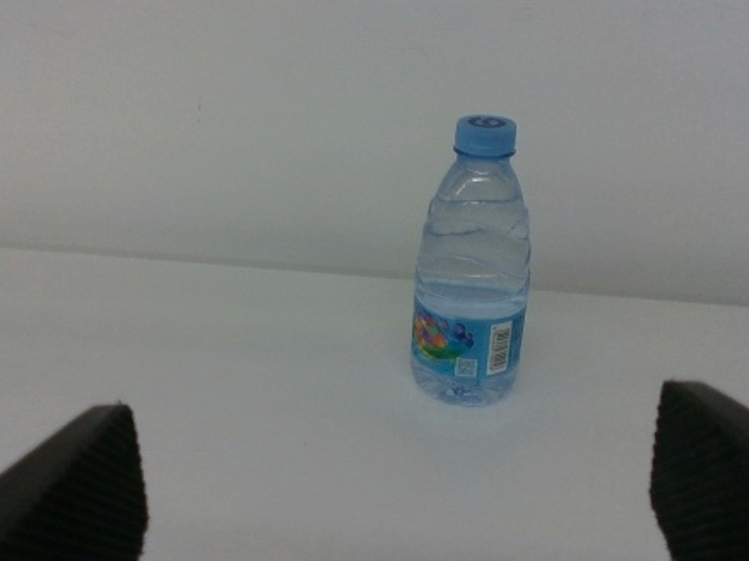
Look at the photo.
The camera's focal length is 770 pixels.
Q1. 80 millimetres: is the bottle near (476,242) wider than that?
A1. No

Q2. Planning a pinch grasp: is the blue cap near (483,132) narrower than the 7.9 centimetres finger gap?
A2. Yes

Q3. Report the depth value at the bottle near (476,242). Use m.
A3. Around 0.443 metres

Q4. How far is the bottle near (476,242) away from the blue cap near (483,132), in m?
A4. Around 0.062 metres

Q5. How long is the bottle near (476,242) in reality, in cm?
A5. Around 17.3 centimetres

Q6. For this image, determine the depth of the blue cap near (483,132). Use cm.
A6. Around 43.4 centimetres

